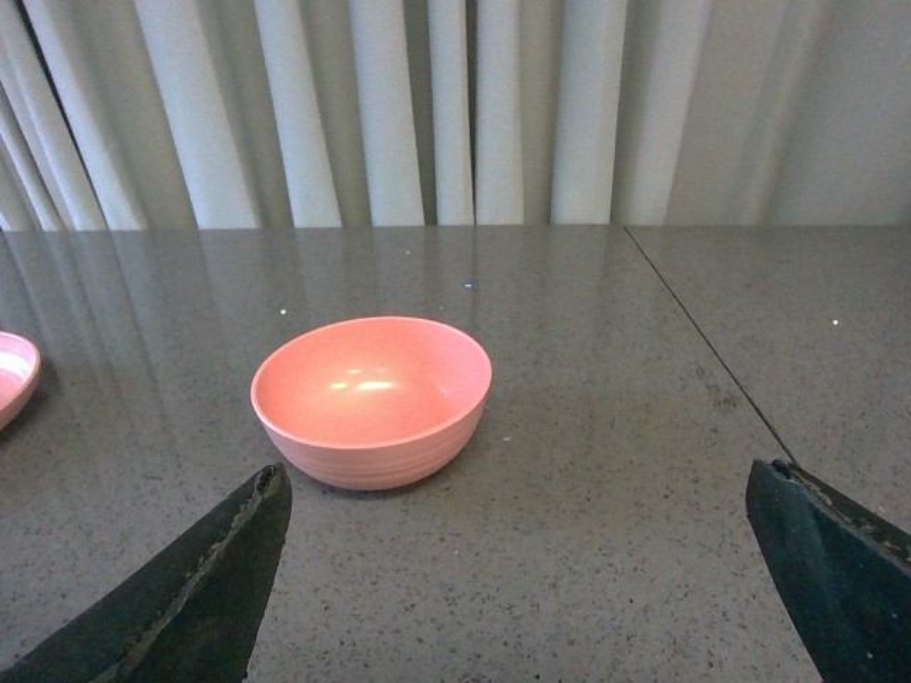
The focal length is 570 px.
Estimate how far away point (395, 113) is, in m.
0.659
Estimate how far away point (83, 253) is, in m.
0.654
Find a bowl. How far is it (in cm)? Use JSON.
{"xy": [367, 401], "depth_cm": 38.7}
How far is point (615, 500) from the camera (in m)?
0.312
